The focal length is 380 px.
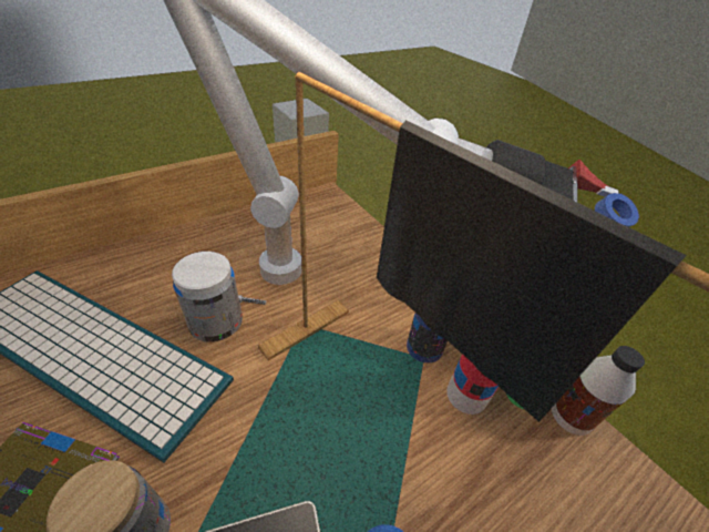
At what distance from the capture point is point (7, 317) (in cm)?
58.5

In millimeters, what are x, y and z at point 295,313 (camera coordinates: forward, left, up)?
(654, 103, -82)

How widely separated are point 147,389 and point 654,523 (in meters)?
0.663

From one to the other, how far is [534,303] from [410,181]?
0.413 feet

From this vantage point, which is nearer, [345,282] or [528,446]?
[528,446]

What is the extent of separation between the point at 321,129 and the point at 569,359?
219.4 cm

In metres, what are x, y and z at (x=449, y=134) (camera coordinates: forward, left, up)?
(0.478, -0.120, 0.166)

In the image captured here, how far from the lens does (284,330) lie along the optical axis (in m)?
0.610

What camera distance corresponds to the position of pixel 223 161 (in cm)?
78.3

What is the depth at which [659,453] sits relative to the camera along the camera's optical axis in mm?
1324

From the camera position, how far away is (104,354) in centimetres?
55.1

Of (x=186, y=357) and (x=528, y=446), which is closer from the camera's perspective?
(x=528, y=446)

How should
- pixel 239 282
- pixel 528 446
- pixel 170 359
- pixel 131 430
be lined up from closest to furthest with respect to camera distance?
pixel 131 430 → pixel 528 446 → pixel 170 359 → pixel 239 282

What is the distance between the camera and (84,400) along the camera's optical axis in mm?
501

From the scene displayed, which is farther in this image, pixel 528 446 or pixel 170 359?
pixel 170 359

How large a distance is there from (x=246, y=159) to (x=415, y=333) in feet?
1.182

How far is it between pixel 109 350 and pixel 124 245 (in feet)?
0.897

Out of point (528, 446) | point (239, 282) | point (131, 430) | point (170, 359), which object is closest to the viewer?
point (131, 430)

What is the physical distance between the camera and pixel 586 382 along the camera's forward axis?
48.0cm

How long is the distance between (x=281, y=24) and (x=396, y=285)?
1.073ft

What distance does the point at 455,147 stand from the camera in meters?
0.254

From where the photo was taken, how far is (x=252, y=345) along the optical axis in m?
0.600

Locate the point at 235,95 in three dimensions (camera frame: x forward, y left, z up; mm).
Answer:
(500, 158, 226)
